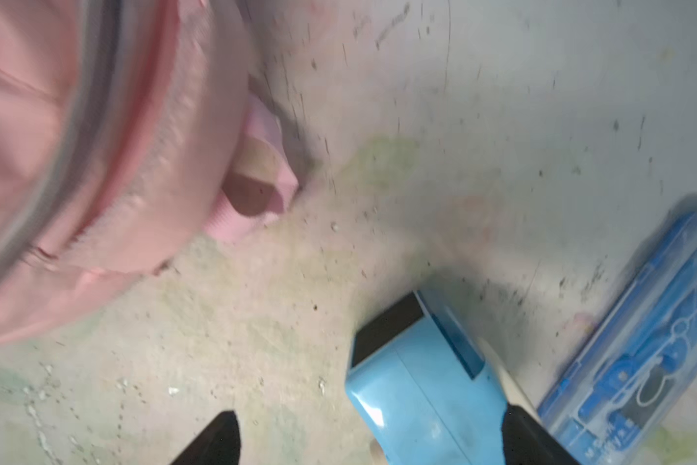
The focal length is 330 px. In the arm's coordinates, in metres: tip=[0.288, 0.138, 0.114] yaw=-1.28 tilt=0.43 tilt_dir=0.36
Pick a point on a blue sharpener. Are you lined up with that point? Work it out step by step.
Blue sharpener: pixel (427, 418)
Going straight down, the gripper lands at: (365, 367)
Gap right in the picture ~ 0.025 m
Gap up in the picture ~ -0.019 m
Picture right, in the arm's axes = (cos(yaw), sin(yaw)) = (cos(-1.28), sin(-1.28)) = (0.287, -0.958)
Picture up, in the arm's axes = (-sin(yaw), cos(yaw)) = (0.958, 0.287)
Move = gap right * picture right + gap up * picture up = 0.025 * (0.287, -0.958) + (-0.019) * (0.958, 0.287) = (-0.011, -0.029) m
New position = tip + move = (0.288, 0.138) + (-0.011, -0.029) = (0.277, 0.109) m
Distance to move = sqrt((-0.011)**2 + (-0.029)**2) = 0.031 m
Lined up (within 0.02 m)? 0.031 >= 0.02, so no
